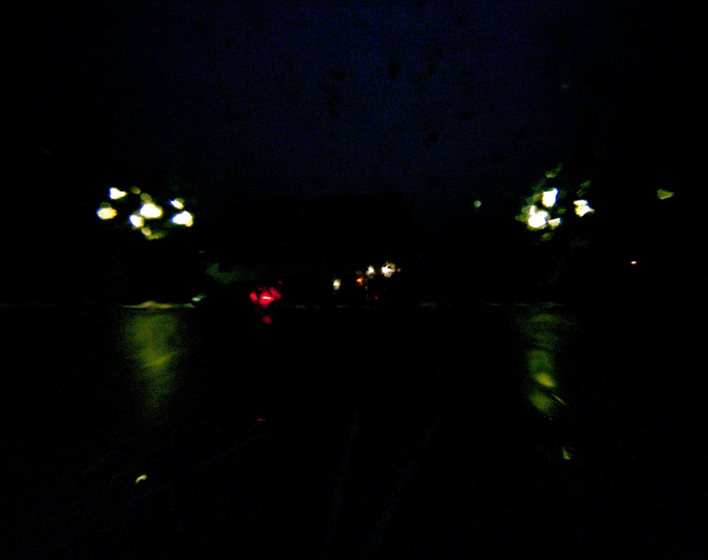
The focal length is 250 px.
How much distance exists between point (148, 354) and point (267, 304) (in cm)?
711

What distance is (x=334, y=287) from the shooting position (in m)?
19.8

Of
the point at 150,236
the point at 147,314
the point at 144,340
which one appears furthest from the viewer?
the point at 150,236

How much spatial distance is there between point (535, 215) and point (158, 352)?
33356 mm

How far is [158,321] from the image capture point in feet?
34.2

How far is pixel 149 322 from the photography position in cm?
1003

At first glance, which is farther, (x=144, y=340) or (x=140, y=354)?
(x=144, y=340)

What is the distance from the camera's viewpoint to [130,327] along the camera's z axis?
8.94m

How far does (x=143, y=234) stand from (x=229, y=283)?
10740mm

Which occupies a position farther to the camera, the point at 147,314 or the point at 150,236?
the point at 150,236

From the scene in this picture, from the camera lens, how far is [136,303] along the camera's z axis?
19.4 m

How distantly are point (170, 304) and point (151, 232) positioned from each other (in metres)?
10.2

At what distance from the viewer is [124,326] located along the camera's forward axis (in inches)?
367

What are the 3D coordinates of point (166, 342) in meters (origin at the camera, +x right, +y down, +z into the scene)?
(-5.11, 1.70, 6.96)

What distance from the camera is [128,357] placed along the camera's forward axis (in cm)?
567

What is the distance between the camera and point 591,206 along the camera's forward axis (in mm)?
18426

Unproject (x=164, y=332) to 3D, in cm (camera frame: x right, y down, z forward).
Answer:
(-616, 169, 832)

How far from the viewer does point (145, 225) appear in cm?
2178

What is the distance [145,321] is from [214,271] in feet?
33.8

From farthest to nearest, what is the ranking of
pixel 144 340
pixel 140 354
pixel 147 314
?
pixel 147 314
pixel 144 340
pixel 140 354

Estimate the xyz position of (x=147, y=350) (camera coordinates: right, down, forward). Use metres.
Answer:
(-5.03, 1.71, 6.24)

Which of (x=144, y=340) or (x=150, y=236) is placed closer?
(x=144, y=340)

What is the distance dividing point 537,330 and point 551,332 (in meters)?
0.44
